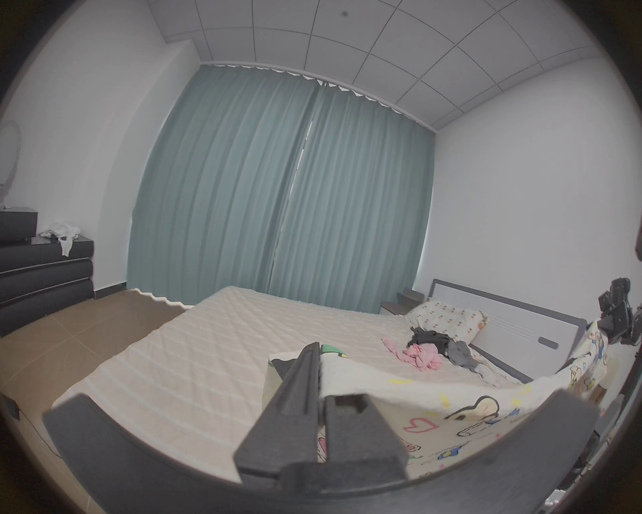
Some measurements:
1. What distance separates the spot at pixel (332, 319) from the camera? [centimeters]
From the lens, the spot at pixel (332, 319) is about 123.2 centimeters away.
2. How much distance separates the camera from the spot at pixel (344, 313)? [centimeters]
The range from the camera to the spot at pixel (344, 313) is 141.1 centimeters.
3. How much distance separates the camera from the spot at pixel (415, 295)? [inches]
The range from the camera to the spot at pixel (415, 295) is 72.0 inches.
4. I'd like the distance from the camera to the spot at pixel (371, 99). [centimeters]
The depth of the spot at pixel (371, 99) is 168.0 centimeters.
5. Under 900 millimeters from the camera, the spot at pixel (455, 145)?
nope
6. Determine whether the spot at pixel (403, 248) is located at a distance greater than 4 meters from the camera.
nope
